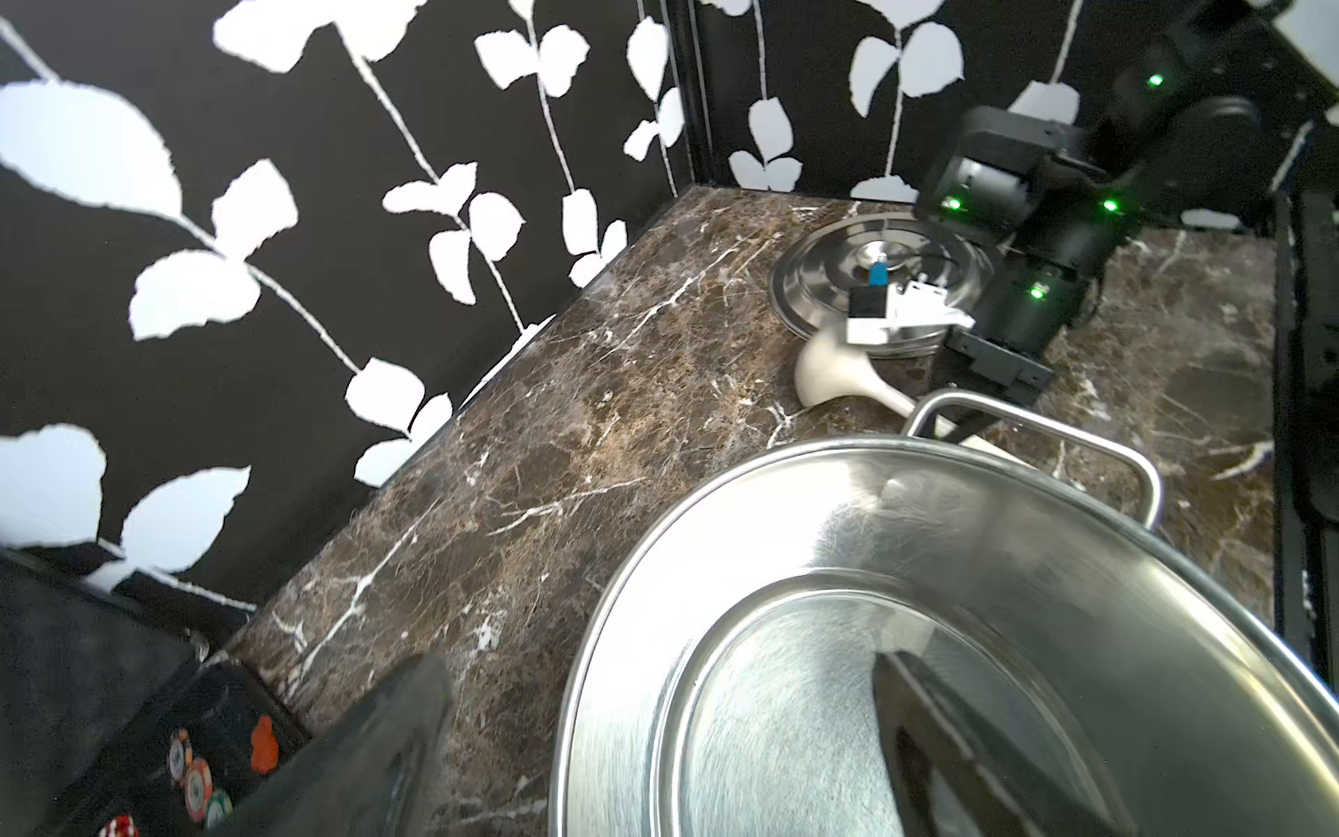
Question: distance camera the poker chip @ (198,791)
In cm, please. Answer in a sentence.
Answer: The poker chip @ (198,791) is at a depth of 35.3 cm.

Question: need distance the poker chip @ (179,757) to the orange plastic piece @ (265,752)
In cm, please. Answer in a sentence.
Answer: Going straight from the poker chip @ (179,757) to the orange plastic piece @ (265,752) covers 7.9 cm.

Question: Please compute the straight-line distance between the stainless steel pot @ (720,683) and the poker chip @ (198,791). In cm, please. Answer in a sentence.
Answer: The 3D distance between the stainless steel pot @ (720,683) and the poker chip @ (198,791) comes to 40.1 cm.

